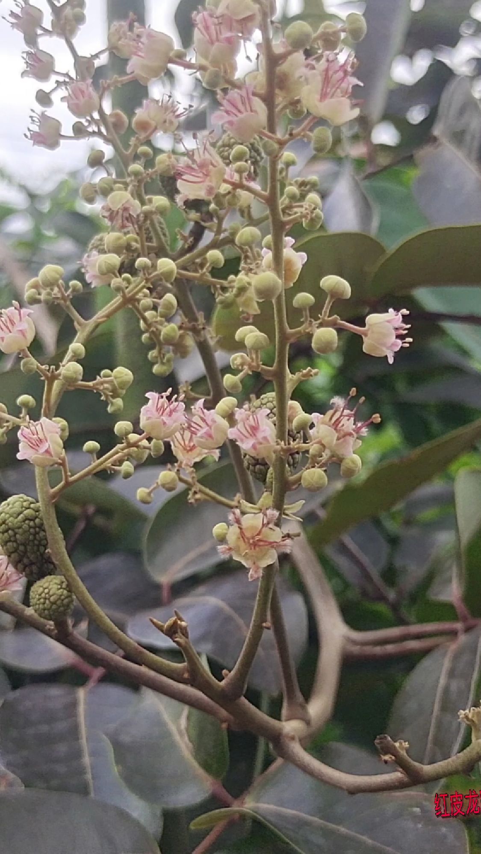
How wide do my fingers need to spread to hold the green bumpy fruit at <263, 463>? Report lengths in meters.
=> 0.007 meters
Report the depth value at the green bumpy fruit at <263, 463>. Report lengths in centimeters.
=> 14.2 centimeters
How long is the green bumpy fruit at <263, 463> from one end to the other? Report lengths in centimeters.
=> 1.3 centimeters
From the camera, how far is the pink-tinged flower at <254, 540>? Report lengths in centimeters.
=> 13.0 centimeters
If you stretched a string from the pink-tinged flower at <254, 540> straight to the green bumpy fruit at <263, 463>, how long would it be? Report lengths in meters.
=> 0.015 meters
